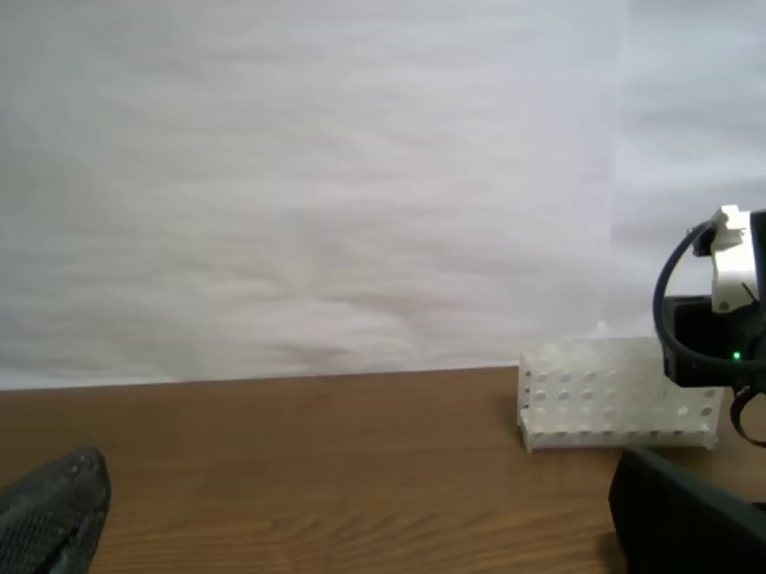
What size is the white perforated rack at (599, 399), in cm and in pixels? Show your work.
Actual span ≈ 18.0 cm
Edges: (519, 395), (720, 392)
Span in pixels = √((720 − 519)² + (395 − 392)²) = 201 px
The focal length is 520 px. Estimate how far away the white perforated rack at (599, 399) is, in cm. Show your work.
Distance from the camera = focal length × actual span / span in pixels = 520 × 18.0 / 201 = 46.6 cm
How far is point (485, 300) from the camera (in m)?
0.659
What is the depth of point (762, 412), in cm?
54.7
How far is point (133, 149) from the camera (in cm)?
61.8
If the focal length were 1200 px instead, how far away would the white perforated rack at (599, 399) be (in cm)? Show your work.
Distance from the camera = focal length × actual span / span in pixels = 1200 × 18.0 / 201 = 107.5 cm
